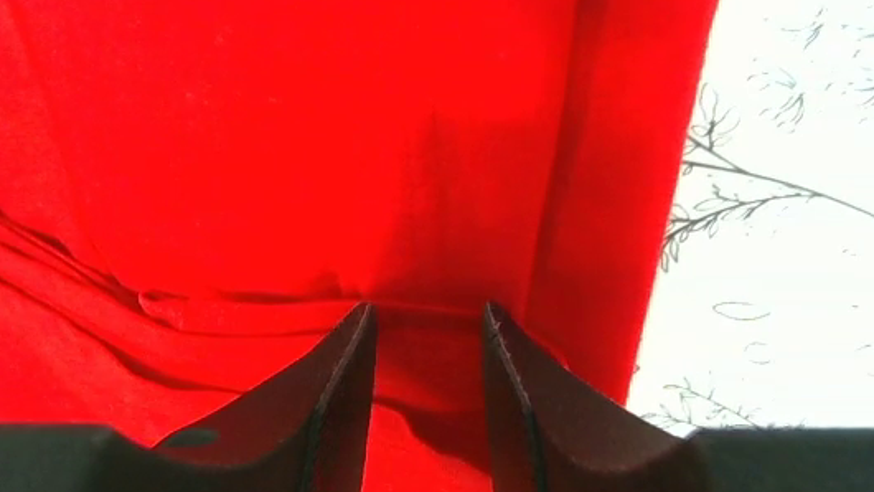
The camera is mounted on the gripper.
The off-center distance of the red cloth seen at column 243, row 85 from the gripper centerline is 4.2 cm left.
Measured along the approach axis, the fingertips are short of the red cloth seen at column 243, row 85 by 3.8 cm.
